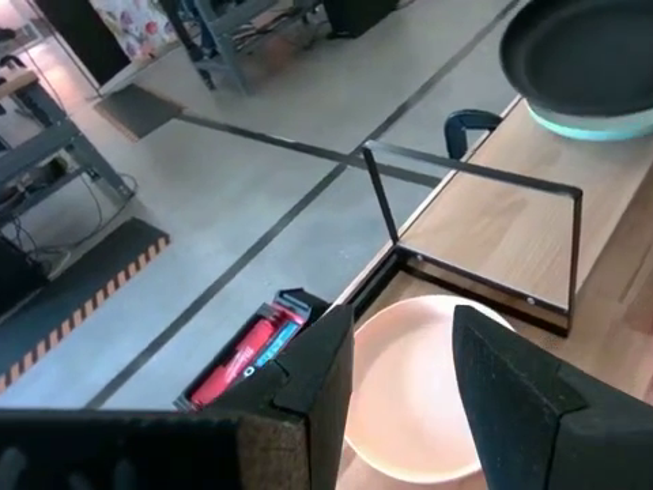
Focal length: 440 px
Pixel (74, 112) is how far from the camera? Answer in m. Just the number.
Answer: 4.83
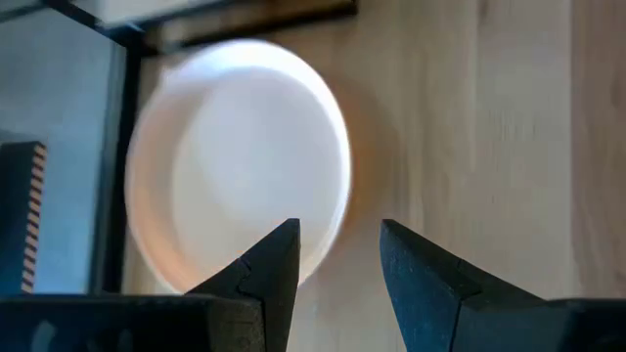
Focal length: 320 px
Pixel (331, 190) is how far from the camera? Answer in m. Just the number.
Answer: 0.21
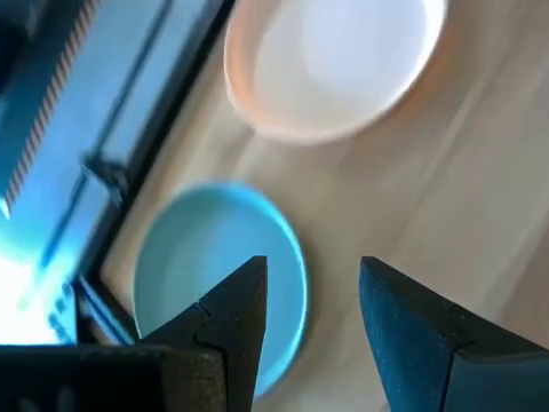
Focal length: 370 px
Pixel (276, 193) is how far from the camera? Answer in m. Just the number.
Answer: 0.32
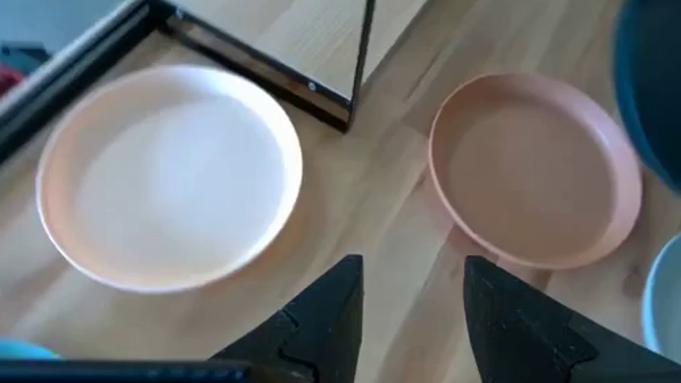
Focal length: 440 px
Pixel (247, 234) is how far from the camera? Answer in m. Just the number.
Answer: 0.34
